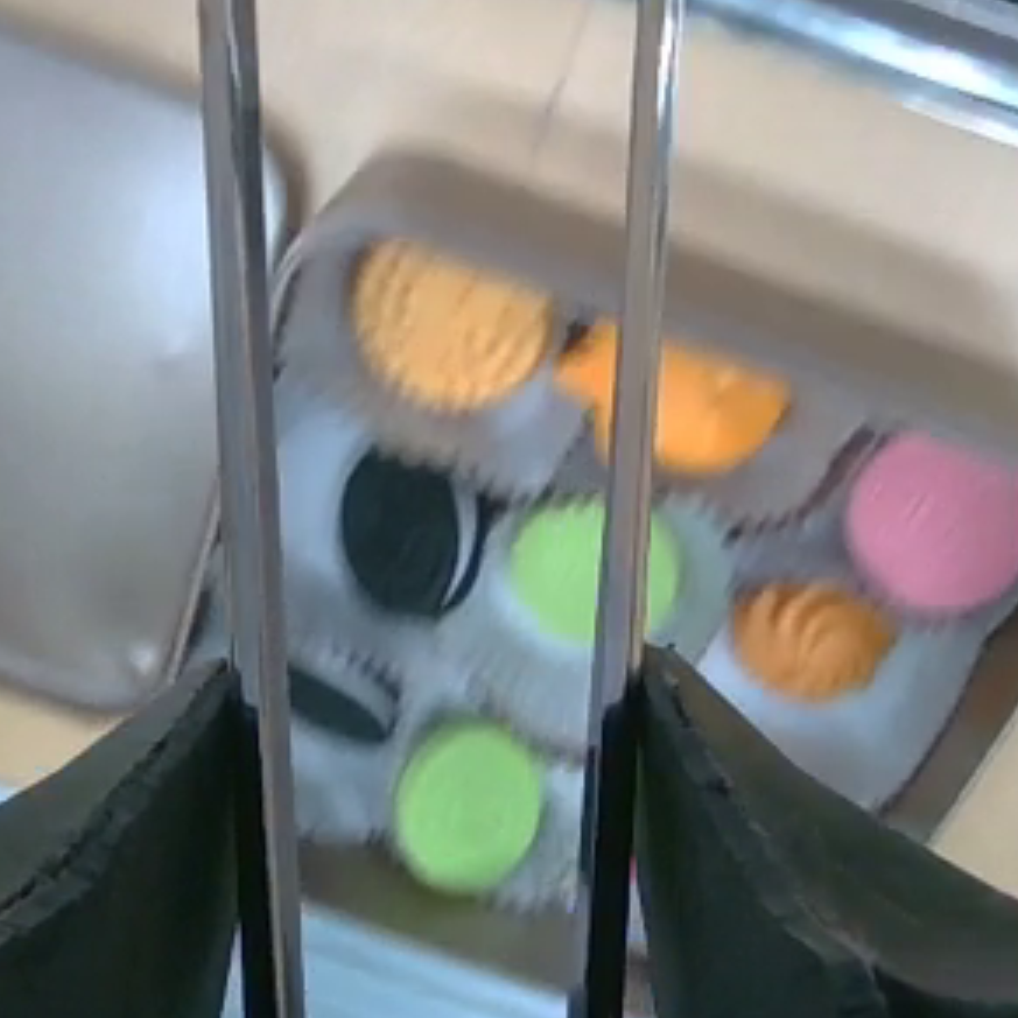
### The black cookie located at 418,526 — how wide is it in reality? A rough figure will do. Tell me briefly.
Looks like 3 centimeters.

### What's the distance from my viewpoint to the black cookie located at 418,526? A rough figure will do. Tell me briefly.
33 centimeters.

